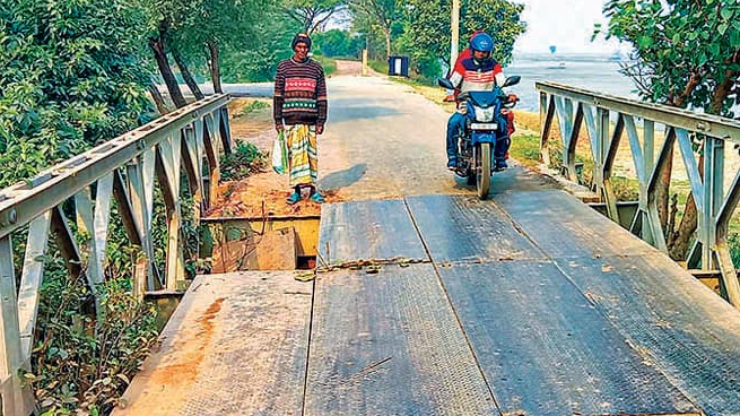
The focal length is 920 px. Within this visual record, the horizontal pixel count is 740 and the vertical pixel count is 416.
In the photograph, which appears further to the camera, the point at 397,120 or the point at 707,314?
the point at 397,120

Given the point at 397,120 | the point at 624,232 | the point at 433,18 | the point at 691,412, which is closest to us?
the point at 691,412

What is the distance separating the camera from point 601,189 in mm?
8334

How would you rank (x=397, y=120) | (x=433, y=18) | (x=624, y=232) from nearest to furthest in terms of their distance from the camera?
(x=624, y=232), (x=397, y=120), (x=433, y=18)

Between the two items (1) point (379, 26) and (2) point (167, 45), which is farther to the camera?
(1) point (379, 26)

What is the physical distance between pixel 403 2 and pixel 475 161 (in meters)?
35.0

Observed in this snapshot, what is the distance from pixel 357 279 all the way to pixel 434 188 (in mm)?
3718

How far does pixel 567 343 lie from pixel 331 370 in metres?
1.17

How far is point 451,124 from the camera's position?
8.96m

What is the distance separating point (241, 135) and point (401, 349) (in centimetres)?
1288

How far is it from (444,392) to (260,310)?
1.59 meters

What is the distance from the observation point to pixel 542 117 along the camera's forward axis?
1015 cm

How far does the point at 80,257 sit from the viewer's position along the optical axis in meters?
4.81

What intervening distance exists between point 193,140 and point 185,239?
4.22 ft

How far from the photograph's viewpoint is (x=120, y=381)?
169 inches

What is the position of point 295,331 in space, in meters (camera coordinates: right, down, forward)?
(-0.39, 0.64, 4.81)

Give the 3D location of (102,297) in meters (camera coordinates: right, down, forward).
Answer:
(-1.38, 0.46, 4.82)

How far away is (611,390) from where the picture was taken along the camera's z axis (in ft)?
12.7

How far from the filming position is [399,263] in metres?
6.12

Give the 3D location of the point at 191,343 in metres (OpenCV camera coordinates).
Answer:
(-0.90, 0.68, 4.68)

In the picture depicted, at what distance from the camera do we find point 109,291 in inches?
193

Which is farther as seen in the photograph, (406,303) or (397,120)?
(397,120)

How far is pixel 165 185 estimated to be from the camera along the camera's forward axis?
7.41m
